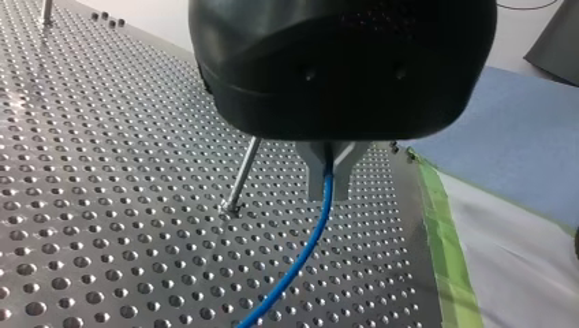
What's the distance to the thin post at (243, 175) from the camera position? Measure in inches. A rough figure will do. 13
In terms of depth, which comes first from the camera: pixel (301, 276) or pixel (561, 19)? pixel (301, 276)
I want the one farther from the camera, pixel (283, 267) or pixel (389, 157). pixel (389, 157)
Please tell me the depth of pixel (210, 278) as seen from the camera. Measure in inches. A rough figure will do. 11
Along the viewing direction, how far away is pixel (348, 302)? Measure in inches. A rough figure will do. 12
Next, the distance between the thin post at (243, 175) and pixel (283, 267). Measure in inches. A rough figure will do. 3
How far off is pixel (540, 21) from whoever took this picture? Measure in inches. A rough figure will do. 46
